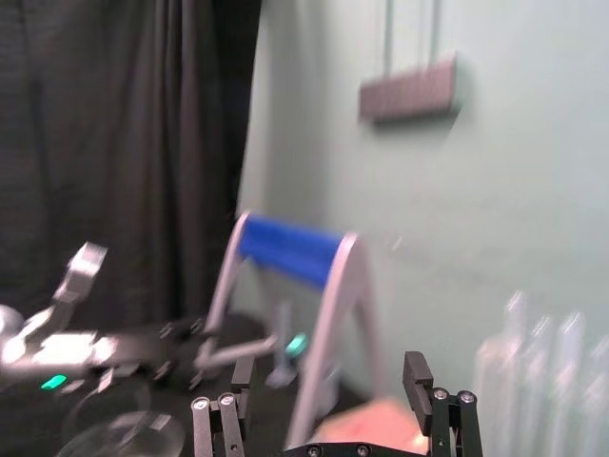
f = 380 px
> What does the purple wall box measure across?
Roughly 9.7 centimetres.
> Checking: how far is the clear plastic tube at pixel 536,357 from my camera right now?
Roughly 34.6 centimetres.
